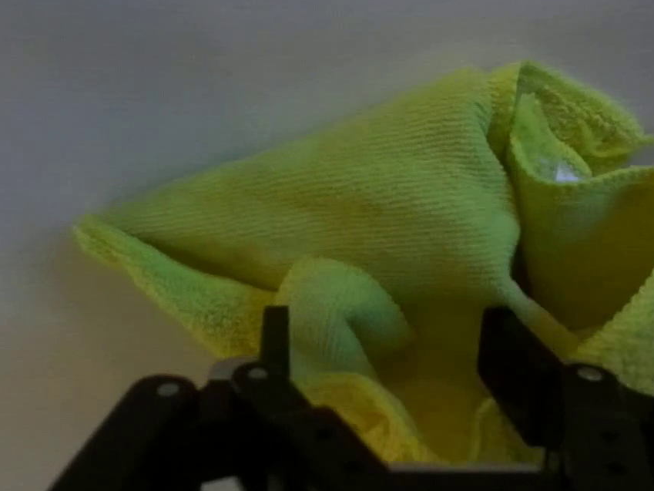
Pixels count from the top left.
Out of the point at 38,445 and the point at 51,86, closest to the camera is the point at 51,86.
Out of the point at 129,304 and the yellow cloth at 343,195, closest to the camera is the yellow cloth at 343,195.
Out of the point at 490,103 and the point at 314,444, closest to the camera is the point at 314,444.
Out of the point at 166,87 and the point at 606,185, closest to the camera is the point at 606,185.
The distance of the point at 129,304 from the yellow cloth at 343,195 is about 137 mm.
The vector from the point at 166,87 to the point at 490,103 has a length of 105 mm.
